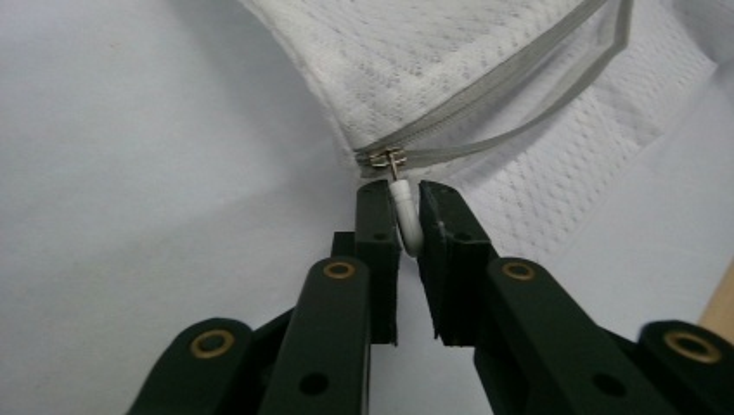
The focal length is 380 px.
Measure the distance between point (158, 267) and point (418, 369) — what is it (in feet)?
0.274

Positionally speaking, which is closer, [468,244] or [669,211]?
[468,244]

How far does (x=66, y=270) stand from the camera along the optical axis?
0.097 m

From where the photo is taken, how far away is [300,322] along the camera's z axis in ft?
0.190

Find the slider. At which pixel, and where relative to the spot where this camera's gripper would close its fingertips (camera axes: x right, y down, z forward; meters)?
(386, 159), offset (-0.005, -0.015, -0.010)

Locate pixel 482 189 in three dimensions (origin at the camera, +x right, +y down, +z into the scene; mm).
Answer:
(43, -7, 142)

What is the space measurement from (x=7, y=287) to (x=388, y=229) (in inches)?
3.77

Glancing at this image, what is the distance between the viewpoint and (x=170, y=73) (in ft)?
0.387

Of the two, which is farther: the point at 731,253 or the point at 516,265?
the point at 731,253

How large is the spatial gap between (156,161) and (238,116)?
2.8cm

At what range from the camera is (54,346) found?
3.65 inches

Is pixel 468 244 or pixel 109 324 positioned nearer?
pixel 468 244

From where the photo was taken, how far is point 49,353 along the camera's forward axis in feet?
0.302

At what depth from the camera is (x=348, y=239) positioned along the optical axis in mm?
88

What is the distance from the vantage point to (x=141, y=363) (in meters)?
0.097

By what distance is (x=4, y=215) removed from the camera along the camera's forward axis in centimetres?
9.6

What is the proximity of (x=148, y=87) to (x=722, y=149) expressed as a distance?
26.7 centimetres

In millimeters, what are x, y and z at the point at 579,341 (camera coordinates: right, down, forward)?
(30, 19, 54)
